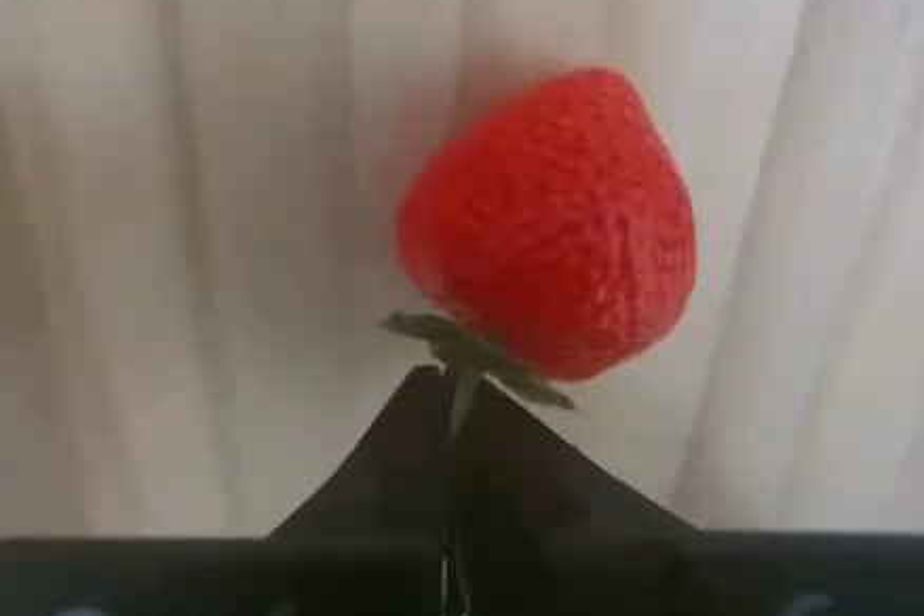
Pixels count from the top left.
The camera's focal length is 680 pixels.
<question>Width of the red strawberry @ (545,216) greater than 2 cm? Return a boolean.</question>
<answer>True</answer>
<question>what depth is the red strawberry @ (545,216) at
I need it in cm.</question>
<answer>8.7 cm.</answer>
